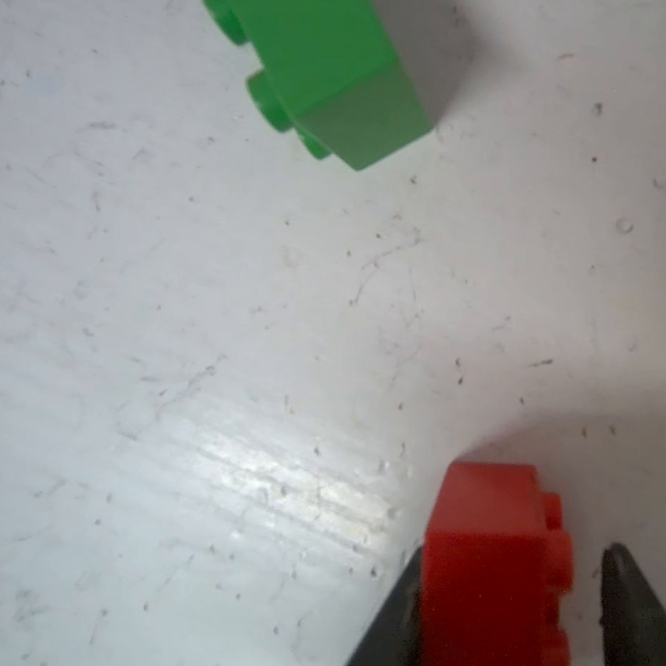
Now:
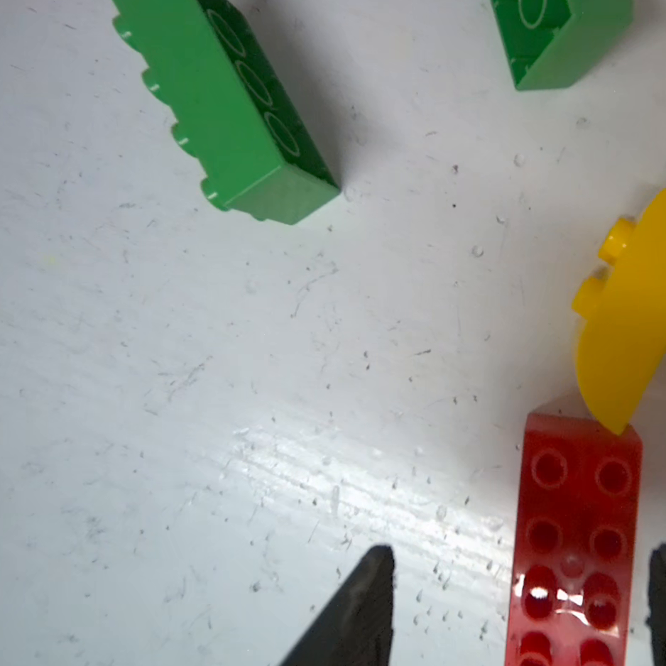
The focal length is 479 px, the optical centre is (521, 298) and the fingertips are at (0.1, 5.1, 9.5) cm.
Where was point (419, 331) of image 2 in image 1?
[537, 333]
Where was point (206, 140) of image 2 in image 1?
[267, 10]
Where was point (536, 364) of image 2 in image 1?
out of view
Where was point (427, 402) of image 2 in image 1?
[543, 433]
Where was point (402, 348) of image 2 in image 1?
[511, 356]
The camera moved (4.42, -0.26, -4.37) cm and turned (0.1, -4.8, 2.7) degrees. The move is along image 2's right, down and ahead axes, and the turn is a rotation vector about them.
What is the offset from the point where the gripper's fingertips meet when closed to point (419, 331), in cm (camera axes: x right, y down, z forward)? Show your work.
Same point in image 1: (537, 333)
Lens distortion: small
With the camera's turn undone = (537, 333) rotated by (-0.1, 4.8, -2.7) degrees = (579, 332)
Shift in x = 579 - 419 = 160 px
Pixels from centre = 579 - 521 = 58 px
Depth = (focal length × move right - pixels from centre × move ahead) / shift = (479 × 4.42 - 58 × (-4.37)) / 160 = (2117.18 - (-253.46)) / 160 = 2370.64 / 160 = 14.8 cm
Right of the camera = (x - centre x) × depth / focal length = (419 - 521) × 14.8 / 479 = -3.2 cm
Down from the camera = (y - centre y) × depth / focal length = (331 - 298) × 14.8 / 479 = 1.0 cm
Offset = (right, down, depth) - fingertips = (-3.2, 1.0, 14.8) - (0.1, 5.1, 9.5) = (-3.3, -4.1, 5.3) cm
Between the fingers? no
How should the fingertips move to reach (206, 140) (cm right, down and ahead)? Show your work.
Same point in image 1: (267, 10)
Lens distortion: small
With the camera's turn undone = (267, 10) rotated by (-0.1, 4.8, -2.7) degrees = (304, 34)
Shift in y = 34 - 140 = -106 px
Pixels from centre = 34 - 298 = -264 px
Depth = (focal length × move down - pixels from centre × move ahead) / shift = (479 × (-0.26) - (-264) × (-4.37)) / (-106) = (-124.54 - 1153.68) / (-106) = -1278.22 / (-106) = 12.1 cm
Right of the camera ≈ -8.0 cm
Down from the camera ≈ -3.7 cm
Offset = (right, down, depth) - fingertips = (-8.0, -3.7, 12.1) - (0.1, 5.1, 9.5) = (-8.1, -8.8, 2.6) cm
Between the fingers? no
